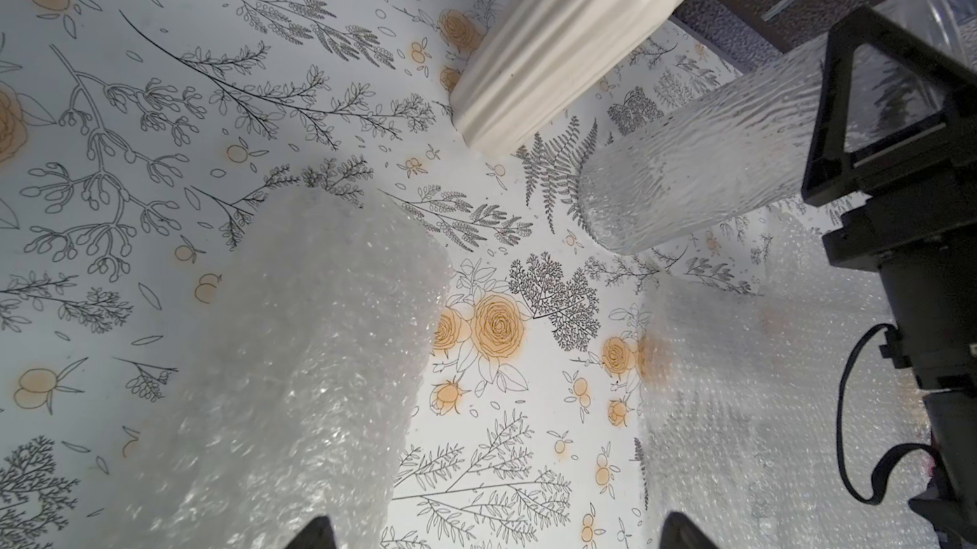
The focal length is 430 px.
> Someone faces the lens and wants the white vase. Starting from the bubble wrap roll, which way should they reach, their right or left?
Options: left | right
left
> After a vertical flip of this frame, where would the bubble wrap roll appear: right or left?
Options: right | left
left
